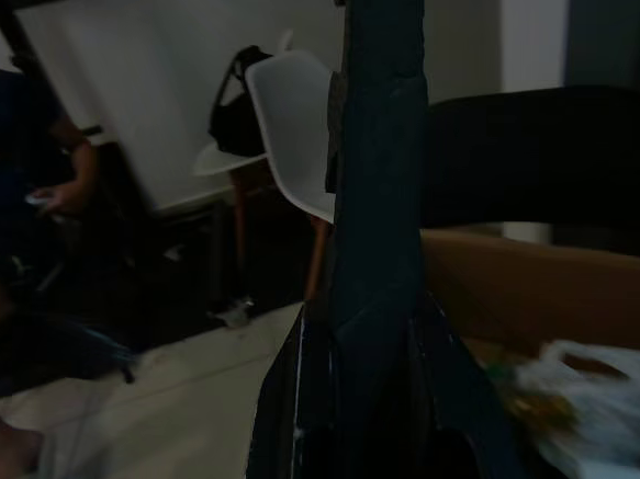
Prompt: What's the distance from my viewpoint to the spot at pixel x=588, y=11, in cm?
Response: 52.7 cm.

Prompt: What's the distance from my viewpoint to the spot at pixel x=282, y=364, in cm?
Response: 7.4 cm.

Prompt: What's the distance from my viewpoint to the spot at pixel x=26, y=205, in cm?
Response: 104.4 cm.

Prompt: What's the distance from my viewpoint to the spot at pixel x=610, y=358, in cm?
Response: 34.6 cm.

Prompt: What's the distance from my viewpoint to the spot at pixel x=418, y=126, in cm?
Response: 8.9 cm.

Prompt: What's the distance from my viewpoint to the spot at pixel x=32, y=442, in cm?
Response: 83.6 cm.

